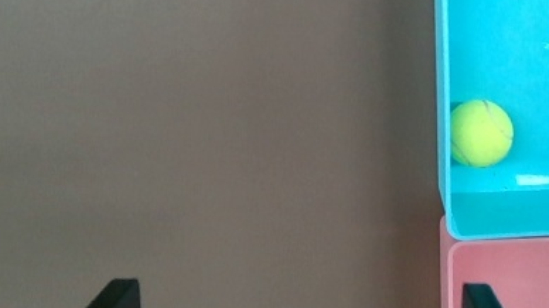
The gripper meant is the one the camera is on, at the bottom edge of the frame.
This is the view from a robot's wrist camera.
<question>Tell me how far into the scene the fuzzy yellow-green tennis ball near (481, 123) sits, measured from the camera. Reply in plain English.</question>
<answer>I'd say 50.2 cm.</answer>
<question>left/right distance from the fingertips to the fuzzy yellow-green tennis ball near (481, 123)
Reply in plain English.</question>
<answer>14.2 cm right, more or less.</answer>
